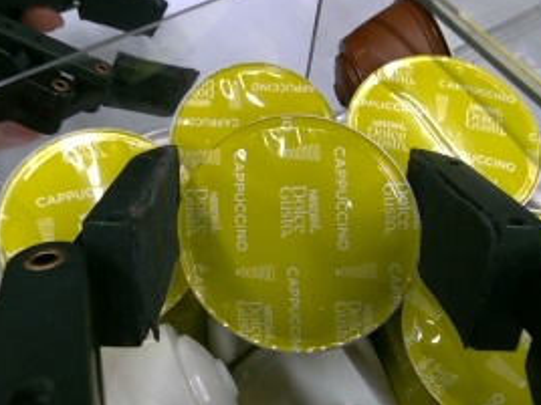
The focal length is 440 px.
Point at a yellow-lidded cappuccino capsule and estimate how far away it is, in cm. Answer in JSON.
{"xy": [299, 220], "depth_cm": 8.1}
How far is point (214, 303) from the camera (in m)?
0.085
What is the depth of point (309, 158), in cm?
8.1
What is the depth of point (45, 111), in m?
0.136
